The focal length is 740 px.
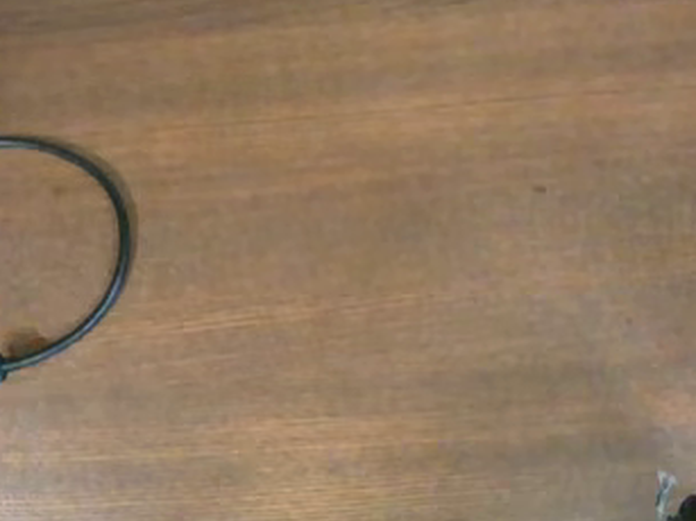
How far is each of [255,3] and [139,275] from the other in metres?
0.168

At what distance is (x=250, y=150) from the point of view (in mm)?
401

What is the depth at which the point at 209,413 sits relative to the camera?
14.61 inches

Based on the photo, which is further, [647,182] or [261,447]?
[647,182]

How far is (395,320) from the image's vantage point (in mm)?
383

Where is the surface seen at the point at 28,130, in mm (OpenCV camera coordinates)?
(-176, -72, 401)

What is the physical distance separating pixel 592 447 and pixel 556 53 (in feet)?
0.704

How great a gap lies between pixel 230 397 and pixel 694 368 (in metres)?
0.238

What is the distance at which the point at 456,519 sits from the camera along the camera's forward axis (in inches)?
14.30

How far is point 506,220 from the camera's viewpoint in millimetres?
395

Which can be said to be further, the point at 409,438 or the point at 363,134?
the point at 363,134

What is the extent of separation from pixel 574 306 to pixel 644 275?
4.2cm

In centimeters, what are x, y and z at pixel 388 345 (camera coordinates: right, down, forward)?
(2.1, 4.4, 38.0)

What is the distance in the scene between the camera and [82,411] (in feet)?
1.214

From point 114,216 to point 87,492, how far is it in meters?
0.143

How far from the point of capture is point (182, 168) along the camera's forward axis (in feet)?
1.305

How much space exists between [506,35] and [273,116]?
13.9 centimetres

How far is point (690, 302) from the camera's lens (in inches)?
15.25

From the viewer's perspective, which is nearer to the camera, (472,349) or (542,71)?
(472,349)

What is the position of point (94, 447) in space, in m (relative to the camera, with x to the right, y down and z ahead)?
(-0.128, 0.094, 0.367)

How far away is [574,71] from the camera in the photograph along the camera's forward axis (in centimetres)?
41.3
